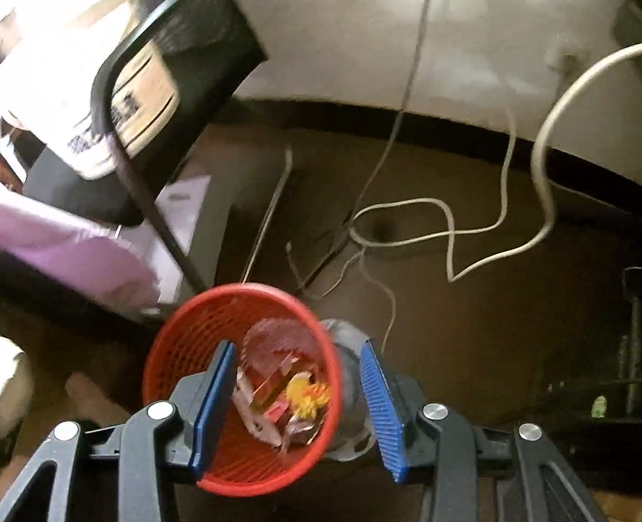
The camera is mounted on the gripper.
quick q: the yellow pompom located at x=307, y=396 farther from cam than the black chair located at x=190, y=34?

nope

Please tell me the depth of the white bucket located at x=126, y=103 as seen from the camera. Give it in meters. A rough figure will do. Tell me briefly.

Its depth is about 0.35 meters.

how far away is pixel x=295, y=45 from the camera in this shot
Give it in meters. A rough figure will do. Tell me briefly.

The depth is 0.71 meters.

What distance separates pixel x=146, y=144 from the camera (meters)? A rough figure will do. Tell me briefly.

Pixel x=146, y=144 sits about 0.41 meters away.

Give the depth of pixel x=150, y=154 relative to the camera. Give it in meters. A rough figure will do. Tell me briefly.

Around 0.41 meters.

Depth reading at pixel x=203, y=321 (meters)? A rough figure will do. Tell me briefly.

0.34 meters or so.

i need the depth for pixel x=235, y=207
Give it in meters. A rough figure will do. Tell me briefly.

I'd estimate 0.89 meters.

